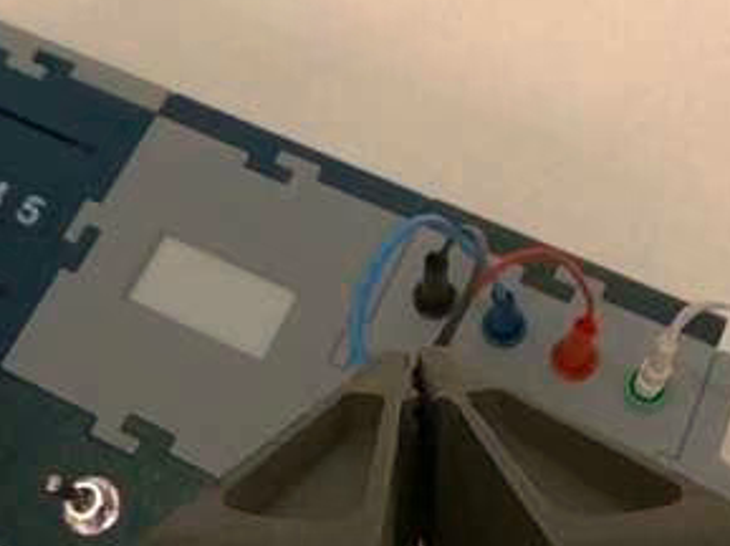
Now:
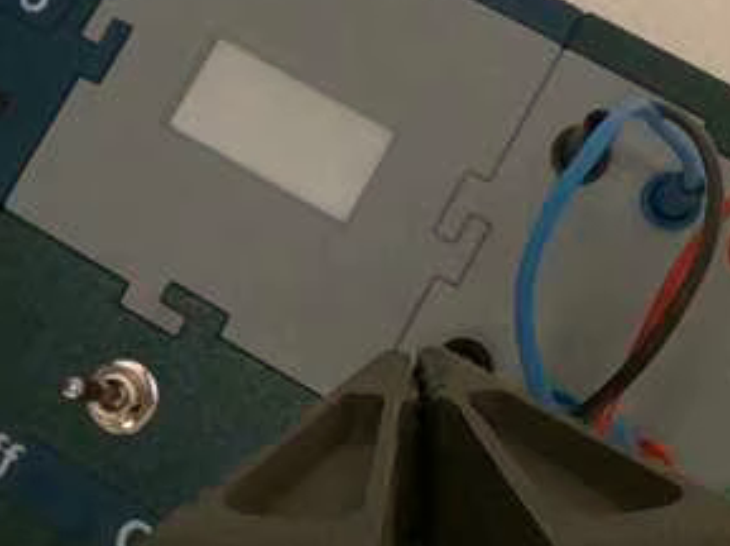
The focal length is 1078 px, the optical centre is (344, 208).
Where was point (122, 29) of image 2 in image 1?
[93, 232]
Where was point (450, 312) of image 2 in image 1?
hidden
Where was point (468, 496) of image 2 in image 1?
on the gripper
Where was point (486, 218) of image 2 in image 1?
[367, 349]
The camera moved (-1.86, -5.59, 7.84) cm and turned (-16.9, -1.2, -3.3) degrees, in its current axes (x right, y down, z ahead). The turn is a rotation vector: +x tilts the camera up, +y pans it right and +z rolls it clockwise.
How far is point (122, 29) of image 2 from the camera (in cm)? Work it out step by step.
Match in image 1: (93, 232)
Lens distortion: small
With the camera's turn undone = (93, 232) rotated by (16.9, 1.2, 3.3) degrees = (116, -107)
Disparity in y = -107 - 29 = -136 px
Pixels from centre = -107 - 208 = -315 px
Depth = (focal length · move down - pixels from centre · move ahead) / disparity = (1078 · (-5.59) - (-315) · 7.84) / (-136) = (-6026.02 - (-2469.6)) / (-136) = -3556.42 / (-136) = 26.2 cm
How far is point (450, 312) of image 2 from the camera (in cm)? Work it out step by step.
Match in image 1: hidden, so can't triangulate
Depth ≈ 24.4 cm
